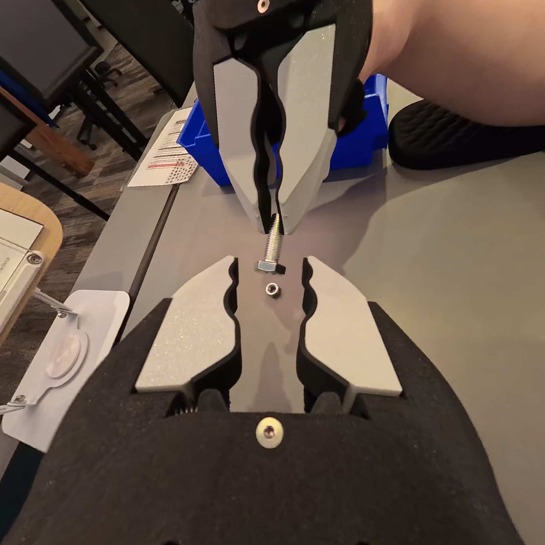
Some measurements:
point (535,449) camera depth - 17 cm.
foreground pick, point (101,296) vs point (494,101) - Point (494,101).
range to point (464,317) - 22 cm.
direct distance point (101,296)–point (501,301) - 55 cm.
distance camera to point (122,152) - 242 cm.
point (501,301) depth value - 21 cm.
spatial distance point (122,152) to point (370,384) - 314 cm.
